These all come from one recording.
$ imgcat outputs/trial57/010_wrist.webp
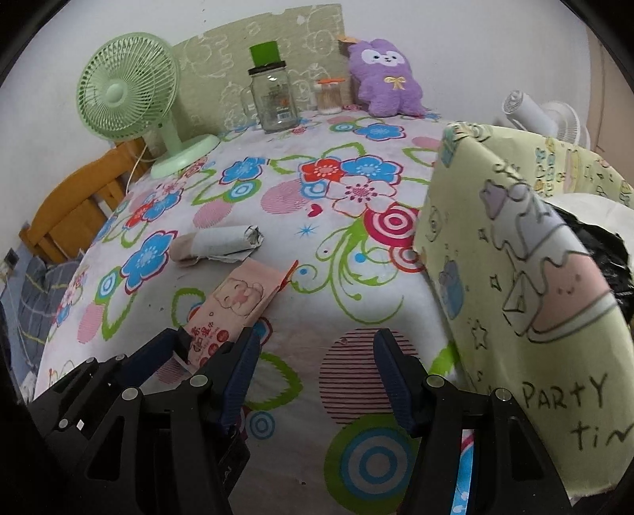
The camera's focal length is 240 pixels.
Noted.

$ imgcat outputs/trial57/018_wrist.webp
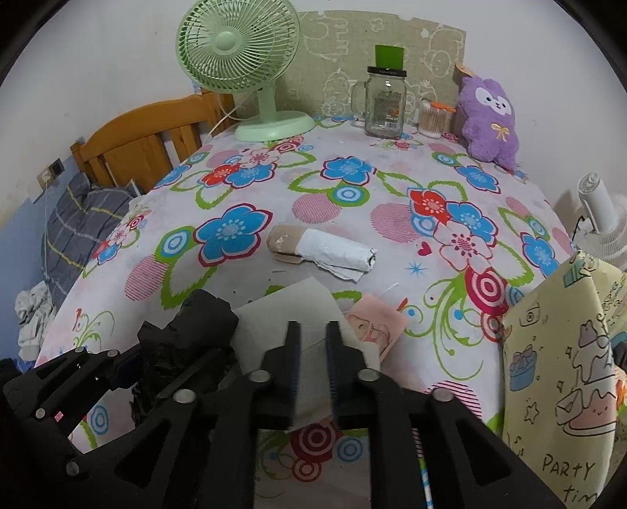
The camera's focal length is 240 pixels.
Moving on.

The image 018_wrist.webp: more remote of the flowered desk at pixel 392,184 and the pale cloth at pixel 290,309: the flowered desk
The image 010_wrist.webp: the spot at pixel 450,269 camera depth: 10.8 cm
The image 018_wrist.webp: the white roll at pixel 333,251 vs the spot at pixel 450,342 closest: the spot at pixel 450,342
